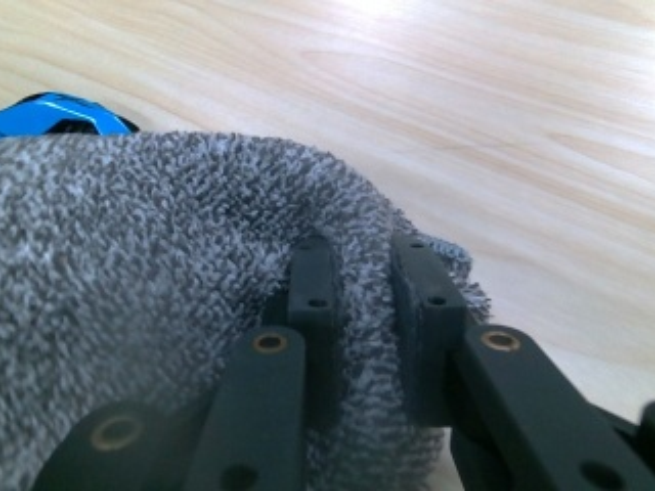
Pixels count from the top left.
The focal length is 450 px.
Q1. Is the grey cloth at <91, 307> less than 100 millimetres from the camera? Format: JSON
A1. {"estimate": true}

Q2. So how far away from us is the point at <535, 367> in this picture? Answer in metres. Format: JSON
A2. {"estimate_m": 0.063}

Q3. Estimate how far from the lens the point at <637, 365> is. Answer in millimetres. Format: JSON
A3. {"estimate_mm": 117}

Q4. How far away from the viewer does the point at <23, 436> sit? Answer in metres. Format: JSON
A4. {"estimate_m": 0.067}

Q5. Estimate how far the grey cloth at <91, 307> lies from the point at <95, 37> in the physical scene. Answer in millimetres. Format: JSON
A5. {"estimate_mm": 182}

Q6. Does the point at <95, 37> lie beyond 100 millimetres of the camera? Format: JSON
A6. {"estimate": true}

